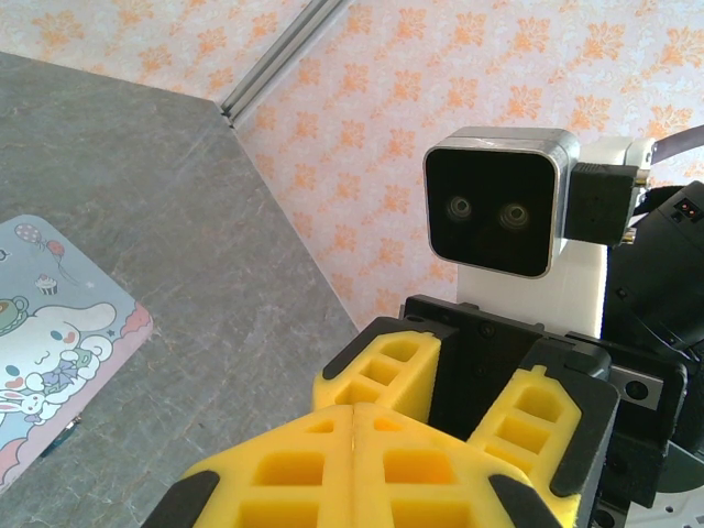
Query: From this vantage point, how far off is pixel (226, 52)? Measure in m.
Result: 0.731 m
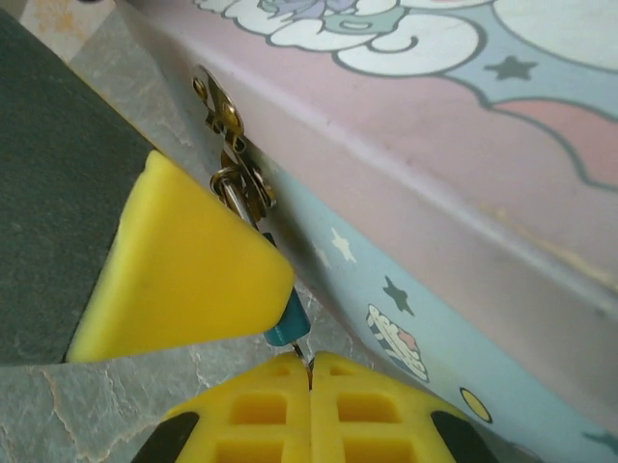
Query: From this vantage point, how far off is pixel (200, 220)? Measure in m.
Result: 0.063 m
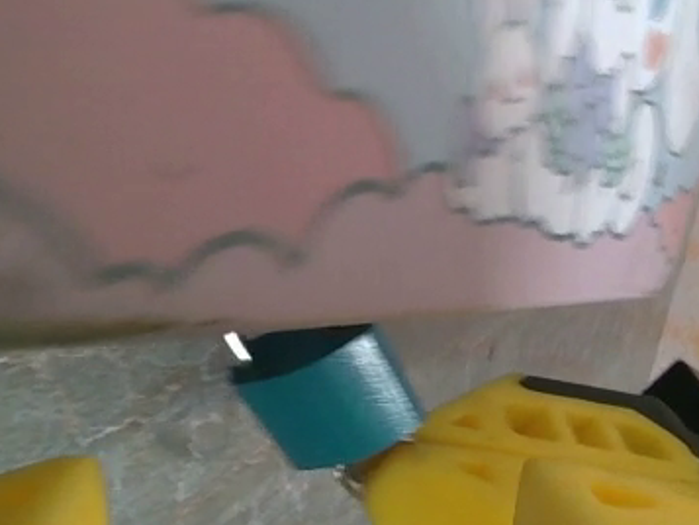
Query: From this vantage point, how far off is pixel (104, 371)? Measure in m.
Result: 0.143 m
